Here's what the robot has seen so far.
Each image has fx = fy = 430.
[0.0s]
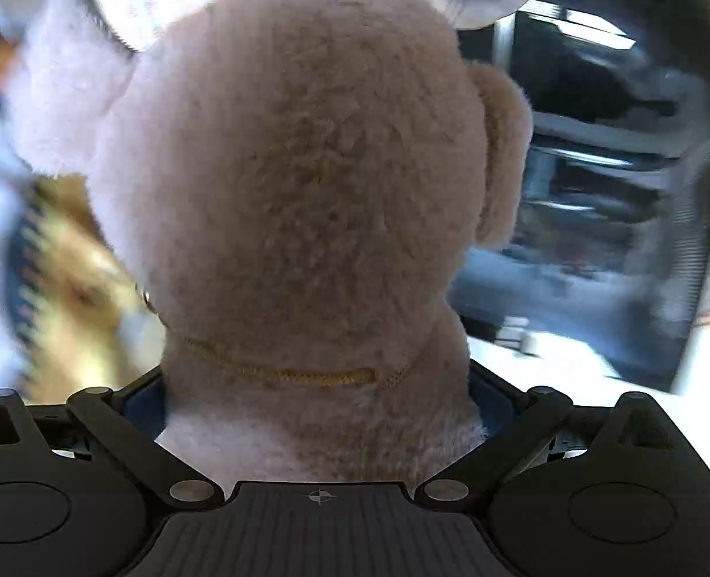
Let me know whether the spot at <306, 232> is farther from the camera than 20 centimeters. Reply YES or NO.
NO

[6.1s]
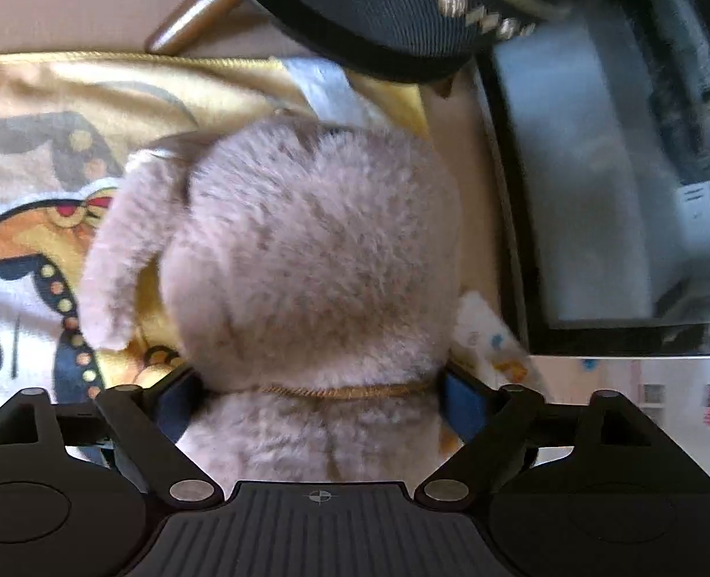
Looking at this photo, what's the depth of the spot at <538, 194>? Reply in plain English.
That's 28.3 centimeters.

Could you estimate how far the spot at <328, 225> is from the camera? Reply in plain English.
11.1 centimeters, roughly.

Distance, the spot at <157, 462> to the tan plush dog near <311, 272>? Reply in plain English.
About 6.1 centimeters apart.

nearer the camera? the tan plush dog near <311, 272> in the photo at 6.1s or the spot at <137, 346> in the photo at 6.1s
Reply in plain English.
Closer: the tan plush dog near <311, 272> in the photo at 6.1s

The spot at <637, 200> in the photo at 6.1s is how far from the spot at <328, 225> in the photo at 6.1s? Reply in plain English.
About 21.9 centimeters, straight-line.

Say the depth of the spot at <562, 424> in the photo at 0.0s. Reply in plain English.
8.5 centimeters.

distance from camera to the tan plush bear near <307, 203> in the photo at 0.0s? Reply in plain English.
Looks like 9.1 centimeters.

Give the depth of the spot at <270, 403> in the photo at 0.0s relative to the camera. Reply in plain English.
The spot at <270, 403> in the photo at 0.0s sits about 10.1 centimeters away.

